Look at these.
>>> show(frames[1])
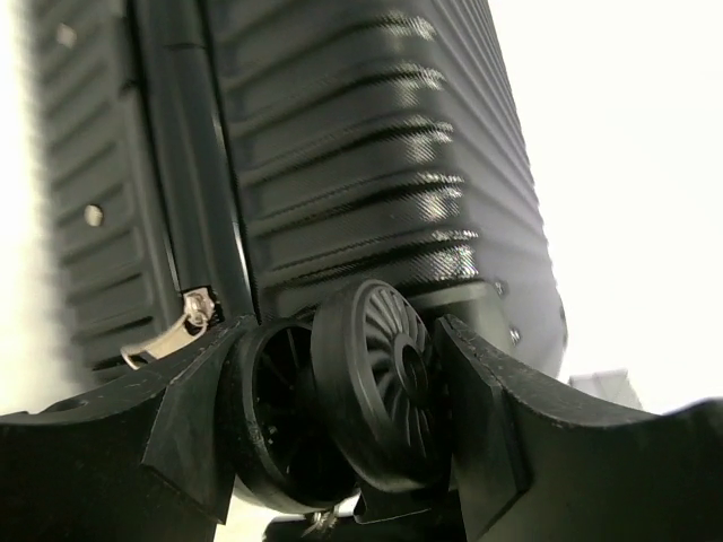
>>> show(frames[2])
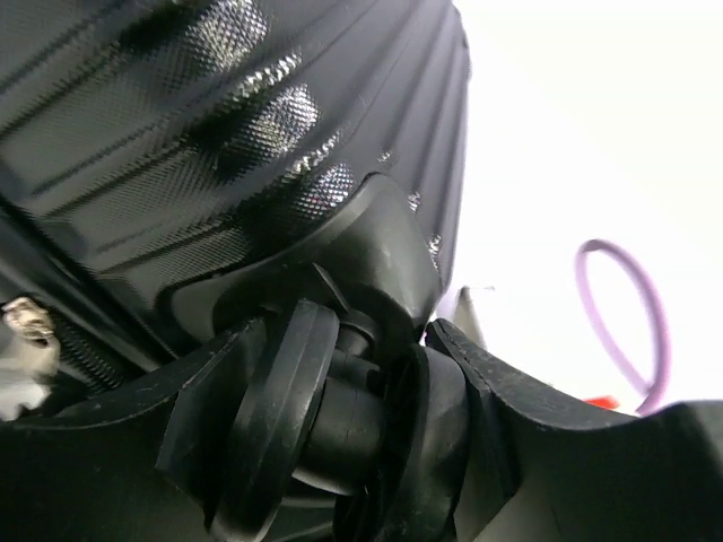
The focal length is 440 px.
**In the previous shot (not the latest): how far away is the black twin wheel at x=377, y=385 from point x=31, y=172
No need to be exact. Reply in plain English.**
Measured point to point, point x=31, y=172 and the black twin wheel at x=377, y=385 are 10 inches apart.

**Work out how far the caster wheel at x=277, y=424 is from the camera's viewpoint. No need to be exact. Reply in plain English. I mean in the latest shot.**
The camera sees the caster wheel at x=277, y=424 at a depth of 3 inches.

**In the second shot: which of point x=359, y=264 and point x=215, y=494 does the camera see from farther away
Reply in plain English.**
Given point x=359, y=264 and point x=215, y=494, the farther one from the lens is point x=359, y=264.

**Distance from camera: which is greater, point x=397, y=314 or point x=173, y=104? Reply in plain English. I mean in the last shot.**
Of point x=397, y=314 and point x=173, y=104, the camera is farther from point x=397, y=314.

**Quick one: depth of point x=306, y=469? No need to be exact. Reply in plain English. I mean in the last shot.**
Along the camera's viewing axis, point x=306, y=469 is 3 inches out.

